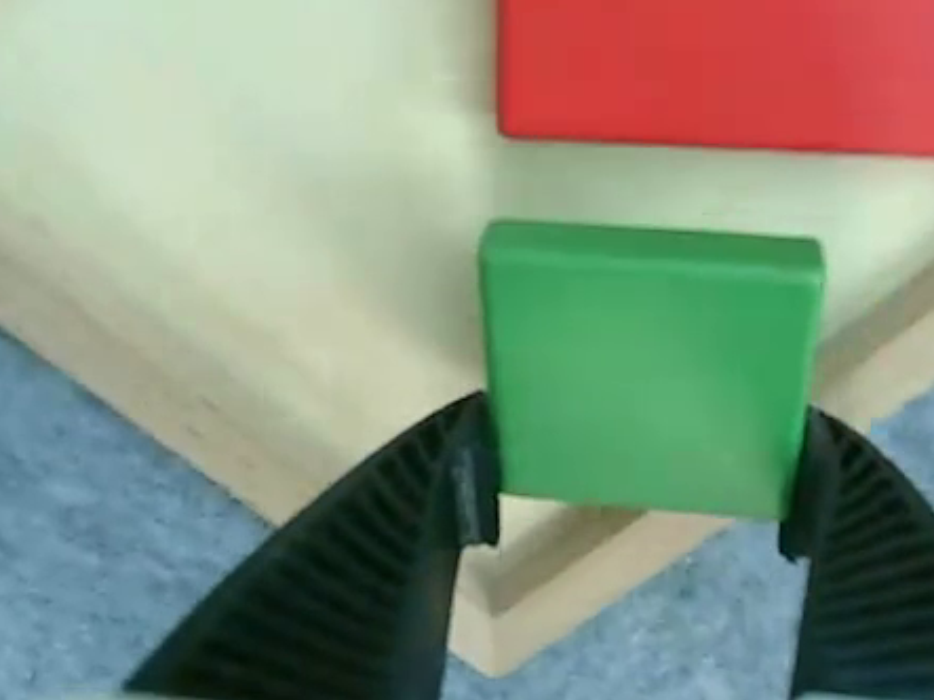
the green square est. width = 3.5 cm.
